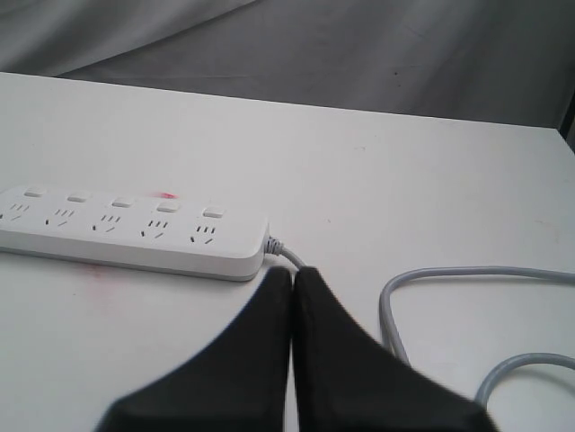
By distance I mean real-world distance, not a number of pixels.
The spot at <190, 246> and the spot at <391, 26> are 95.9 centimeters apart.
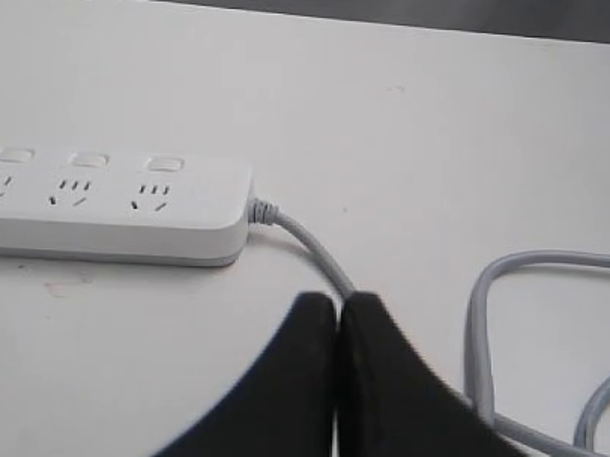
The spot at <398, 20> and the spot at <580, 8> are 30.1 centimeters apart.
